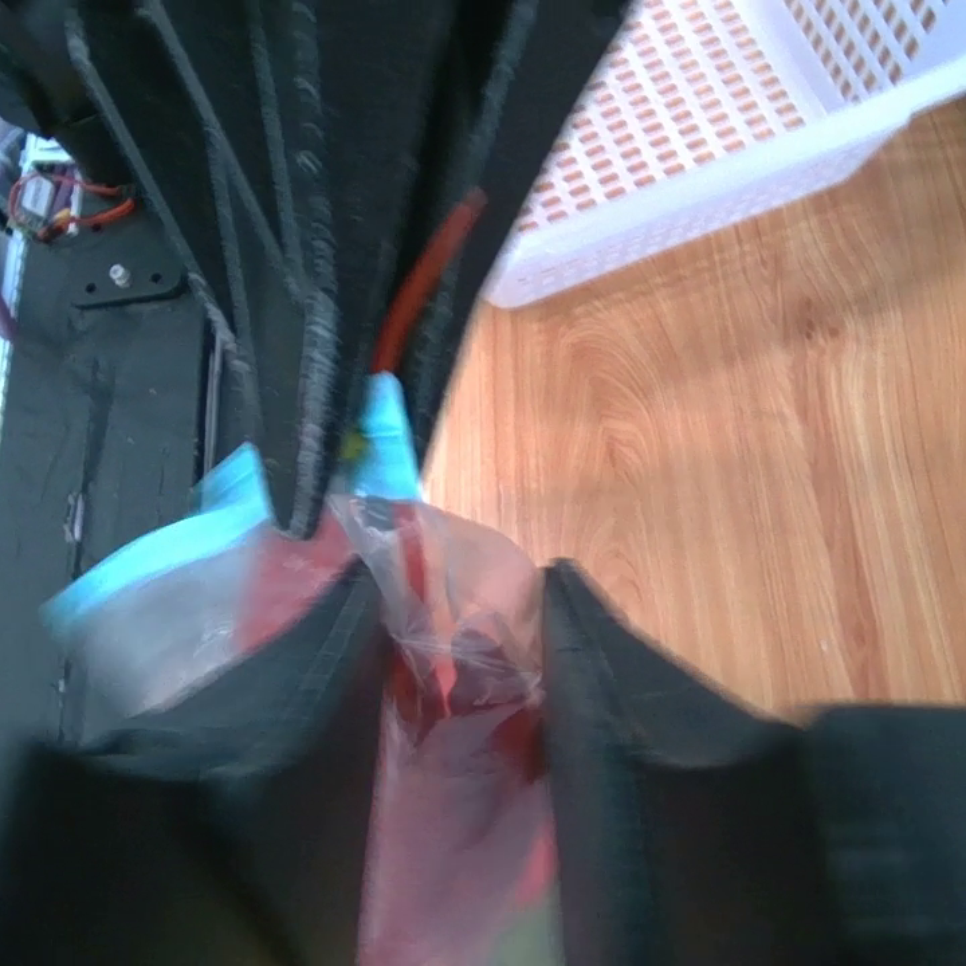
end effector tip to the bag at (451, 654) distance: 0.027 m
